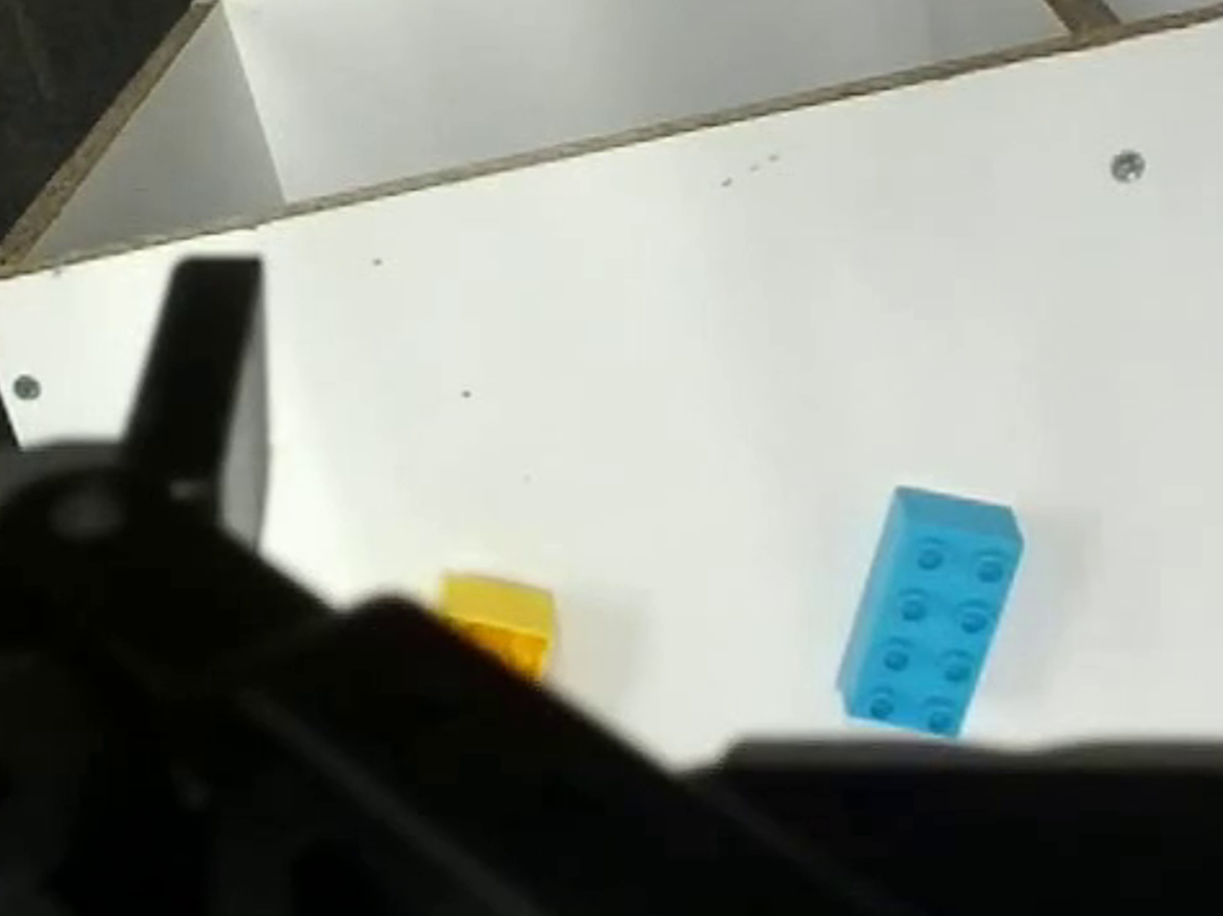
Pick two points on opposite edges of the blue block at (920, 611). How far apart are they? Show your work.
True size ≈ 3.7 cm
Edges: (860, 594), (998, 635)
Apparent size = √((998 - 860)² + (635 - 594)²) = 144 px
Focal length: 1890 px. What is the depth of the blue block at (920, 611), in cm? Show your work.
Depth = focal length · true size / apparent size = 1890 · 3.7 / 144 = 48.6 cm
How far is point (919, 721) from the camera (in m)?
0.513
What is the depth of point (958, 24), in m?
0.642
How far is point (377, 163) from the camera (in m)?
0.773
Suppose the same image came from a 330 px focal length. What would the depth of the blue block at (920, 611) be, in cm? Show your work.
Depth = focal length · true size / apparent size = 330 · 3.7 / 144 = 8.5 cm
